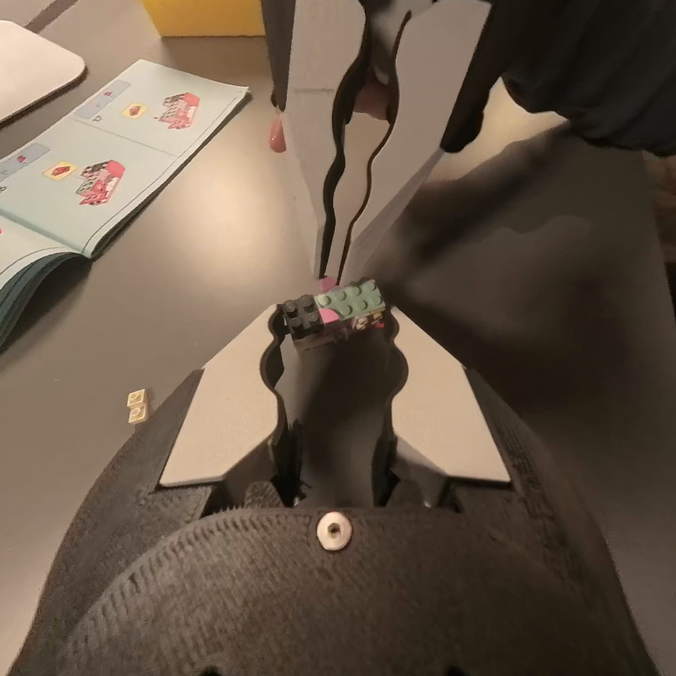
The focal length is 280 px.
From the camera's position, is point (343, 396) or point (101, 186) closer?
point (343, 396)

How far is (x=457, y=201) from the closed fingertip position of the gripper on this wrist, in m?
0.13

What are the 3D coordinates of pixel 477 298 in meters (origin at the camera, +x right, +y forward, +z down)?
(0.087, 0.177, -0.025)

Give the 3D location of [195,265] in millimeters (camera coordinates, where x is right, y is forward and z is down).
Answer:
(-93, 186, -48)

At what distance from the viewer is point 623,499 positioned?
13.6 cm

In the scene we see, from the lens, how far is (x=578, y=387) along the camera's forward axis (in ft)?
0.51

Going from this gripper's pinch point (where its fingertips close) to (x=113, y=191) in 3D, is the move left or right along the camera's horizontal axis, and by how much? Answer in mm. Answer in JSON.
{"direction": "left", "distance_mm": 164}

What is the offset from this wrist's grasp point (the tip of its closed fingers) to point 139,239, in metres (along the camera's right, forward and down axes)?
(-0.136, 0.041, -0.052)

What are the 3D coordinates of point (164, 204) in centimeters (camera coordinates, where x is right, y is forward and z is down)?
(-12.5, 20.5, -9.7)

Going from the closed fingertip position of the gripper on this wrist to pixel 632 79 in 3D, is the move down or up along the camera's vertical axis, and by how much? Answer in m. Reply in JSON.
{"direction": "up", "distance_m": 0.144}

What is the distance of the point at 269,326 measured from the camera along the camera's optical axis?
114mm

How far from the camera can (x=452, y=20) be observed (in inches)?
3.62

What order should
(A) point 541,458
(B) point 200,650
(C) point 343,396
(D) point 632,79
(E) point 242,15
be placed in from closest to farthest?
(B) point 200,650, (A) point 541,458, (C) point 343,396, (D) point 632,79, (E) point 242,15

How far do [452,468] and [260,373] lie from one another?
0.196ft

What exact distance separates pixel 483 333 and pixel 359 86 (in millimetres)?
136

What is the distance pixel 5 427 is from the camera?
0.485 feet

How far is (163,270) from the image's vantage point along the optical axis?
0.18 metres

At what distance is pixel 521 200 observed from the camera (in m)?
0.21

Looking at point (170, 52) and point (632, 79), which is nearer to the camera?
point (632, 79)

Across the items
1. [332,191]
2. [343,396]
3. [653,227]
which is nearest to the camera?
[332,191]

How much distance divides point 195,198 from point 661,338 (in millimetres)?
313

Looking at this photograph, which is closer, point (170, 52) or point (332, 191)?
point (332, 191)

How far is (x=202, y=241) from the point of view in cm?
19.3

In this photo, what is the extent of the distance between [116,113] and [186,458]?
320 mm

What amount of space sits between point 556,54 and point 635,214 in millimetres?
119

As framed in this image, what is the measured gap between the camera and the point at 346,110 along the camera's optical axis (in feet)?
0.39

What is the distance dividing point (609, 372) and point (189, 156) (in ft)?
1.05
